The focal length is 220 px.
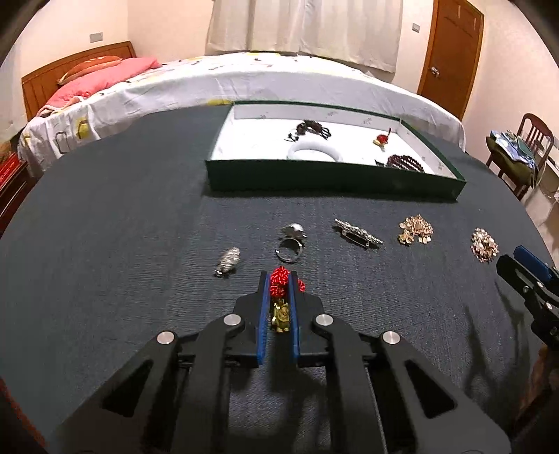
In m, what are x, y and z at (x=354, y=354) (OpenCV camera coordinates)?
(0.025, 0.043, 0.059)

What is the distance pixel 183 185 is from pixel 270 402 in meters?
0.209

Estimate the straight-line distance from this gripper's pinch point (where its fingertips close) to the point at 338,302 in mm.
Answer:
44

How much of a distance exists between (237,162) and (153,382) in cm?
17.4

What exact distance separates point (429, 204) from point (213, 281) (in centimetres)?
25.1

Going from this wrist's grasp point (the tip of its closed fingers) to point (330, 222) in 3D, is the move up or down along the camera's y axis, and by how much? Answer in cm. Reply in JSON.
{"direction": "up", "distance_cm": 3.8}

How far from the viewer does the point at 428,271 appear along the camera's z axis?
154mm

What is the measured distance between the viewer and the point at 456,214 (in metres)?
0.212

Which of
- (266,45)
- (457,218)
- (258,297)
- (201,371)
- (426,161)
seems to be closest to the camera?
(201,371)

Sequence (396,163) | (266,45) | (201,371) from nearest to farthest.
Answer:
(201,371)
(396,163)
(266,45)

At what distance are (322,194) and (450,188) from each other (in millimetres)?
183

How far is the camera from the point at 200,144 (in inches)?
10.86

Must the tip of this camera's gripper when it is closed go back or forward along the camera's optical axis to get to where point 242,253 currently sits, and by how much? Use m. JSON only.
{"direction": "forward", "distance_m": 0.028}

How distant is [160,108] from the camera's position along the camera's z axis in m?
0.486

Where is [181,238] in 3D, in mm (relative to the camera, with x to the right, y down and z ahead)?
(-80, 10, 164)

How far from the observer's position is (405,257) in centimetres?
16.4

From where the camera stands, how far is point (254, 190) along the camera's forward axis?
20.9 centimetres

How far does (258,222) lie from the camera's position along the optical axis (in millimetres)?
181

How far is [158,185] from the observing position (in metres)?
0.209

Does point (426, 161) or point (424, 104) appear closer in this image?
point (426, 161)

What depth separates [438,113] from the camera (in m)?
0.485

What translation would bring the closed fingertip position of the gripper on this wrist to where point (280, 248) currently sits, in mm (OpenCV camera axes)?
(1, -18, 34)

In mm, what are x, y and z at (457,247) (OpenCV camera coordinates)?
(195, 24, 174)

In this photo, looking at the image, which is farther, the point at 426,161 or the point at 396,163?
the point at 426,161

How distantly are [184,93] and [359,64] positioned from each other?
5.651 ft

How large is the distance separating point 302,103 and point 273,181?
220mm

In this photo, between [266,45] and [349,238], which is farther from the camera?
[266,45]
